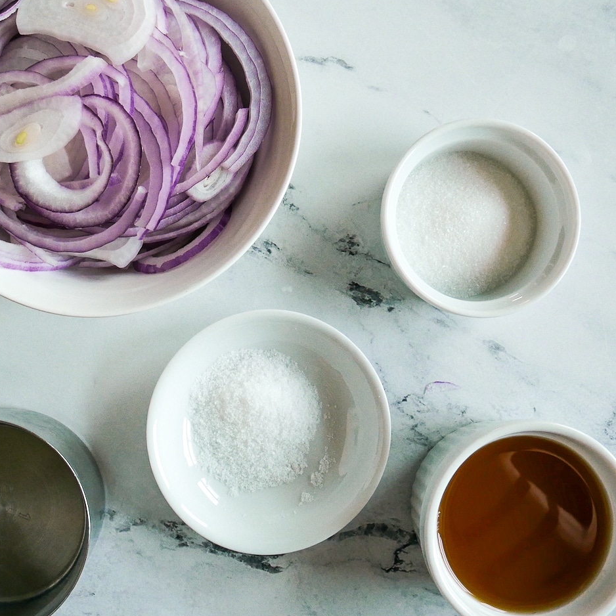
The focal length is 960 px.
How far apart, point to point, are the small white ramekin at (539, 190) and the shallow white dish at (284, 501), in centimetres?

14.9 centimetres

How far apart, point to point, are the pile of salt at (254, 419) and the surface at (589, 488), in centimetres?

12.6 centimetres

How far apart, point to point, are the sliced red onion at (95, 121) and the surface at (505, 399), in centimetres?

18.6 centimetres

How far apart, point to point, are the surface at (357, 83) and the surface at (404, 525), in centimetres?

17.0 centimetres

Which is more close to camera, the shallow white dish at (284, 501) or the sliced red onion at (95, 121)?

The sliced red onion

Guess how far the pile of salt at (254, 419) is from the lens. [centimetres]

35.2 centimetres

